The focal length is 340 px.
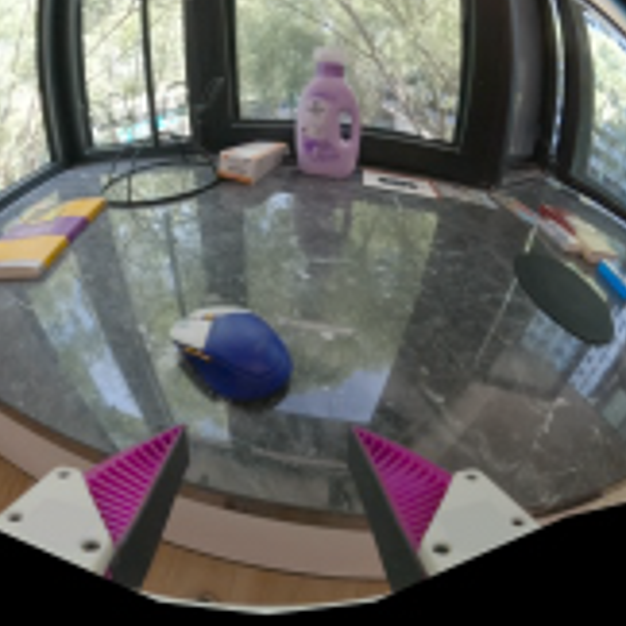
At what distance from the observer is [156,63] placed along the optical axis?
0.60m

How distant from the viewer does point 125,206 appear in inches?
20.07

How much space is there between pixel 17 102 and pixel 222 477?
3.353ft

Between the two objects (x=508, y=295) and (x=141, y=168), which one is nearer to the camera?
(x=508, y=295)

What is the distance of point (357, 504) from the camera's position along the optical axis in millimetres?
191

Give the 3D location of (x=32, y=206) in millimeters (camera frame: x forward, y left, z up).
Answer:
(538, 623, 244)

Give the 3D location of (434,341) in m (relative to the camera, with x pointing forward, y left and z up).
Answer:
(0.311, -0.118, -0.028)

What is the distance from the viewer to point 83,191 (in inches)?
23.08

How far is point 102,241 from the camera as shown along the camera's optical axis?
0.42 m

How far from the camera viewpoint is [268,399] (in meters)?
0.25

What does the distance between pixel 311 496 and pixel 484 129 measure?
31.16 inches

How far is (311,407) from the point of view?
246mm

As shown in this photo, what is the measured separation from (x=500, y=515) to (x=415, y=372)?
0.683 feet

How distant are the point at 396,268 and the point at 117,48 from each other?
0.91 meters

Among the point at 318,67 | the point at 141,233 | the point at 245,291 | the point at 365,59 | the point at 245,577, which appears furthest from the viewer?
the point at 245,577

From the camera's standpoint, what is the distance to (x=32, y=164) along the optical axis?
0.64m

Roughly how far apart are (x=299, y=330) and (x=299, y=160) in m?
0.47

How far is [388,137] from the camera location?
26.56 inches

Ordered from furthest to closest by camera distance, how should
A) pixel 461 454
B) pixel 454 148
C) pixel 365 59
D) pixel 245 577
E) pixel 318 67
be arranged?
pixel 245 577, pixel 454 148, pixel 365 59, pixel 318 67, pixel 461 454

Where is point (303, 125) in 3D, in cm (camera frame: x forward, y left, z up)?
(58.9, 0.9, 36.5)

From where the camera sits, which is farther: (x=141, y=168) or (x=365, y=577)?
(x=365, y=577)

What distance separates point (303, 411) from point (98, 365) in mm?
182

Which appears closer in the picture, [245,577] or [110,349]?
[110,349]
